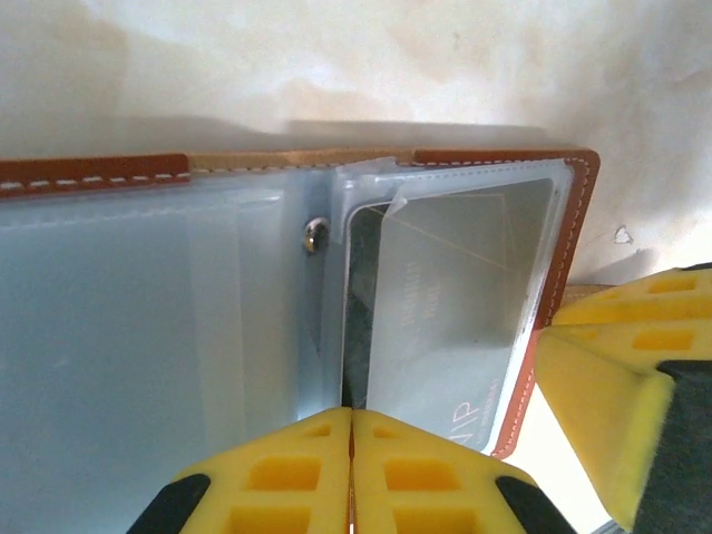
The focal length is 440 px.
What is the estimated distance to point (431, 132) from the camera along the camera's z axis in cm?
9.0

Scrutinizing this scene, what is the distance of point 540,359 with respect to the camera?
11.0 centimetres

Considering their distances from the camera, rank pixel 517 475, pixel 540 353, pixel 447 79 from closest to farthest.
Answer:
pixel 517 475
pixel 447 79
pixel 540 353

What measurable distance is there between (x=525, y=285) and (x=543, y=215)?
0.060ft

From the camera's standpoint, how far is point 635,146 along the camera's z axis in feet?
0.409

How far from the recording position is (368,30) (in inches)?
2.95

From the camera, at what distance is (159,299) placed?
7.1cm

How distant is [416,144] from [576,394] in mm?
64

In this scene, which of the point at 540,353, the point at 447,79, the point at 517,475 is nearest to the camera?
the point at 517,475

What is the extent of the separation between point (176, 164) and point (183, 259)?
1.5 centimetres

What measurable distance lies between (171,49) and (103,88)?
11mm

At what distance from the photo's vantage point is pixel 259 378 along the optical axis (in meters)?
0.086

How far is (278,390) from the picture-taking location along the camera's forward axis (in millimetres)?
90

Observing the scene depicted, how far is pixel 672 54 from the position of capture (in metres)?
0.116

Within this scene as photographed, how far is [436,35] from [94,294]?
0.074 m

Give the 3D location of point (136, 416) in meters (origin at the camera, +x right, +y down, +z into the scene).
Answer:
(-0.040, 0.027, 0.078)

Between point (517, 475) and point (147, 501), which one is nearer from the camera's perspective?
point (517, 475)

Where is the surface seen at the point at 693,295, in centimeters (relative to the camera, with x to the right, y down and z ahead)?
(7.8, 0.7, 10.2)

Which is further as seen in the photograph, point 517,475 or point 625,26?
point 625,26

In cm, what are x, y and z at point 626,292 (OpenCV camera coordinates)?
(7.1, 0.7, 11.6)

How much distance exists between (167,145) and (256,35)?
22 mm

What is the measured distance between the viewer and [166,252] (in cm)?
6.9

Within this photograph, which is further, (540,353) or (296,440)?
(540,353)
